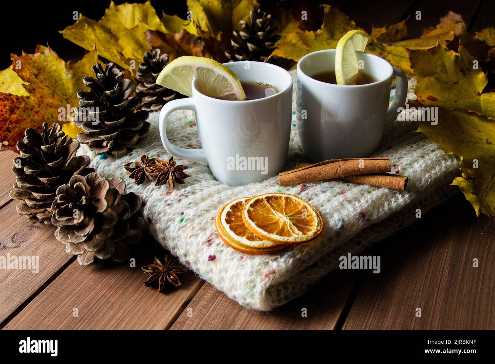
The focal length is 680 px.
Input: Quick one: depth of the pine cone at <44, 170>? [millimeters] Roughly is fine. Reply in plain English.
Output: The depth is 520 millimetres.
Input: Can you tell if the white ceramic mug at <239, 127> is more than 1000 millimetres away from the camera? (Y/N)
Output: N.
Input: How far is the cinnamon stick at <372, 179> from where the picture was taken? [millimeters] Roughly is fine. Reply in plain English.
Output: Around 522 millimetres.
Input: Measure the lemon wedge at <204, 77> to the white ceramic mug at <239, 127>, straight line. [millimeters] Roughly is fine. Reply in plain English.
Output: I'd say 53 millimetres.
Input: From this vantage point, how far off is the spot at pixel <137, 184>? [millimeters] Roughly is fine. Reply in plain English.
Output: Estimated at 542 millimetres.
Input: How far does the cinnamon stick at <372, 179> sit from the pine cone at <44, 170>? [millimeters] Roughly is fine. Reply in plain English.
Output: My estimate is 253 millimetres.
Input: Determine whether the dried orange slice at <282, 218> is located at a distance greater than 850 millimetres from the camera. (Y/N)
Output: N.
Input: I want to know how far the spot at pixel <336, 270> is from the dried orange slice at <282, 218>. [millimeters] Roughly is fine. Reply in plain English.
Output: The distance is about 57 millimetres.
